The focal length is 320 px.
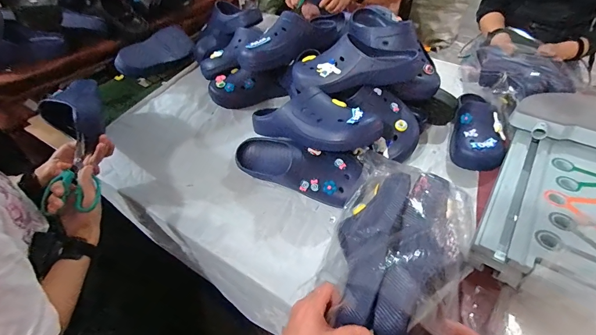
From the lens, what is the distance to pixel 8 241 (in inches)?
15.26

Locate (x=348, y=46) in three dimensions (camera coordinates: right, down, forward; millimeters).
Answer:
(110, -262, 703)

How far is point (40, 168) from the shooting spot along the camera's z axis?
2.071 ft

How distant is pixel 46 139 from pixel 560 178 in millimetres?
1226

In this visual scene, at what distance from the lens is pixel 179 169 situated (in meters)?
0.725

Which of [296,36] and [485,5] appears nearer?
[296,36]

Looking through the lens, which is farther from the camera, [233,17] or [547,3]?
[547,3]

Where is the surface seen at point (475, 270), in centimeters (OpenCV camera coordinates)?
(30.2, 17.4, 54.7)

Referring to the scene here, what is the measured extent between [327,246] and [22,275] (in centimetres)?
42.6

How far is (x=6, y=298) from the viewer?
0.380 meters

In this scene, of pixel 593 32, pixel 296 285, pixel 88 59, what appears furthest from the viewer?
pixel 593 32

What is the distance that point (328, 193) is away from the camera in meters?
0.603

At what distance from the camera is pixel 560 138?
680 millimetres

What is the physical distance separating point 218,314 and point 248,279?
23.1 cm

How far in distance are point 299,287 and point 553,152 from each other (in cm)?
59.7

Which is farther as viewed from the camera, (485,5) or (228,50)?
(485,5)

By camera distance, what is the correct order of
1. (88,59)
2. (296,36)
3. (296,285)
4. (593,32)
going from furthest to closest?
(593,32) → (88,59) → (296,36) → (296,285)

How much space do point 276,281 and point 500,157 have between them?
1.819 ft

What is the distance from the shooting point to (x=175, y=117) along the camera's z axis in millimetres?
870

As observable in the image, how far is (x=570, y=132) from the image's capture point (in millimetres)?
683

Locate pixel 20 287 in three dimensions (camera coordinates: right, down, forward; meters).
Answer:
(-0.335, 0.145, 0.393)

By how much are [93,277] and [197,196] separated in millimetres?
226

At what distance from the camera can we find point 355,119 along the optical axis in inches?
23.41
